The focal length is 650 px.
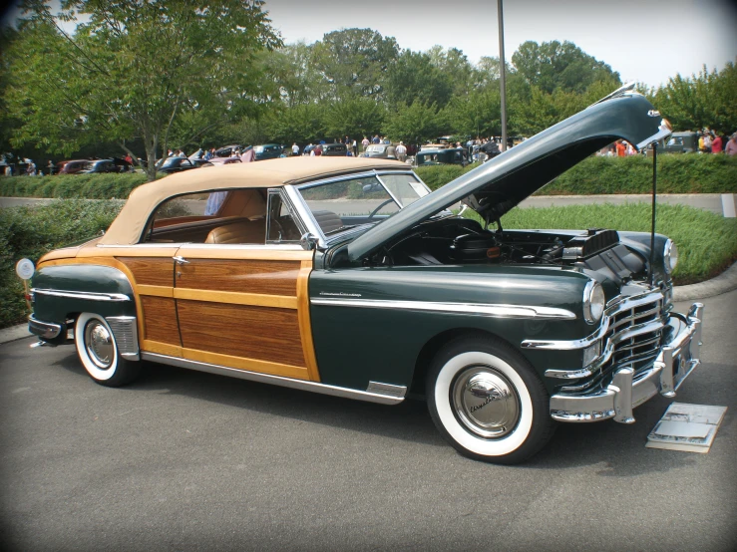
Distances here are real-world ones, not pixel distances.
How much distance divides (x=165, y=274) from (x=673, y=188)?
1625 centimetres

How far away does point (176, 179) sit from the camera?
4.77 m

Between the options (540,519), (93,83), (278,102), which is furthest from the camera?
(278,102)

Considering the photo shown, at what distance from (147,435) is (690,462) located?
10.4ft

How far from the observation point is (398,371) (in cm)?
361

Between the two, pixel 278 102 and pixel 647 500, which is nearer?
pixel 647 500

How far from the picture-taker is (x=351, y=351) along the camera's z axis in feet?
12.3

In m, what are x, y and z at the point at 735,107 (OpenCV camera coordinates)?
(14.28, -6.58, 25.11)

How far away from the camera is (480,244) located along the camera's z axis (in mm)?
4230

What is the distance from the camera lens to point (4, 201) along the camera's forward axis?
683 inches

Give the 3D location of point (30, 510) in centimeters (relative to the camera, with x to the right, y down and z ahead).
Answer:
(-172, 119, 328)

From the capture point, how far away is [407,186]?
5.12 metres

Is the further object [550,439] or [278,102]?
[278,102]

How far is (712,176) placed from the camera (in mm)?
16750

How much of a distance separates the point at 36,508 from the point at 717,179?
17524mm

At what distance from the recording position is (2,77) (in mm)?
9398

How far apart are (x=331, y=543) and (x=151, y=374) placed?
3133 mm

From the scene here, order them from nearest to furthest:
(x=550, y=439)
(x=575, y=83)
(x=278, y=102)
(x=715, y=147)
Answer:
(x=550, y=439) → (x=278, y=102) → (x=715, y=147) → (x=575, y=83)

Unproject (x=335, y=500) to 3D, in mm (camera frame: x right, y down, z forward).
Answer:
(-162, 1109, 3182)

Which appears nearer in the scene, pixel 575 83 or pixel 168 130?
pixel 168 130

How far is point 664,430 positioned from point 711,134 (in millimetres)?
27602

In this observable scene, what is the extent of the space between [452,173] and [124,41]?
1053cm

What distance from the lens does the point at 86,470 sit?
3699 mm
